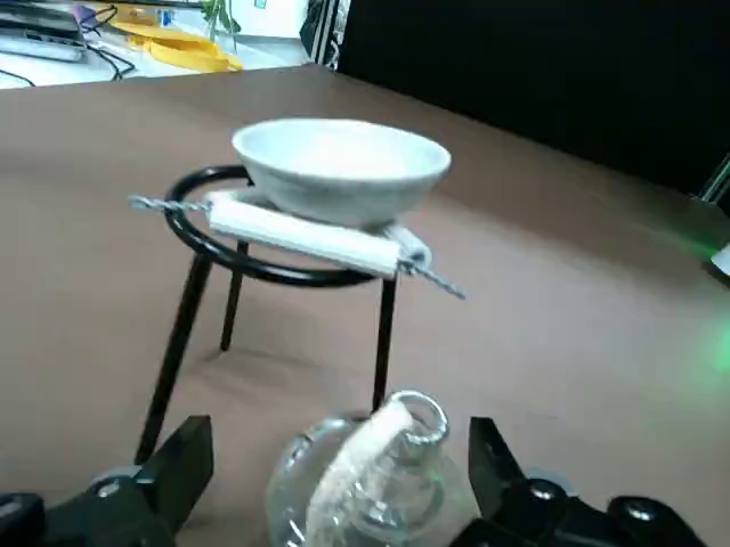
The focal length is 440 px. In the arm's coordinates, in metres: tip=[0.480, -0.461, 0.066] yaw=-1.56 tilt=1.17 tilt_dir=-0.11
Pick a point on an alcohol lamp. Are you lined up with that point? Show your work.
Alcohol lamp: pixel (372, 491)
Spot straight below the gripper: (343, 423)
Gap right in the picture ≈ 0.009 m
Gap up in the picture ≈ -0.028 m
Picture right, in the arm's axes = (cos(yaw), sin(yaw)) = (cos(-1.56), sin(-1.56)) = (0.011, -1.000)
Picture up, in the arm's axes = (-sin(yaw), cos(yaw)) = (1.000, 0.011)
Move = gap right * picture right + gap up * picture up = 0.009 * (0.011, -1.000) + (-0.028) * (1.000, 0.011) = (-0.028, -0.009) m
Goal = tip + move = (0.480, -0.461) + (-0.028, -0.009) = (0.452, -0.470) m
Length of the move = sqrt((-0.028)^2 + (-0.009)^2) = 0.029 m
Lined up (within 0.02 m)? 0.029 >= 0.02, so no
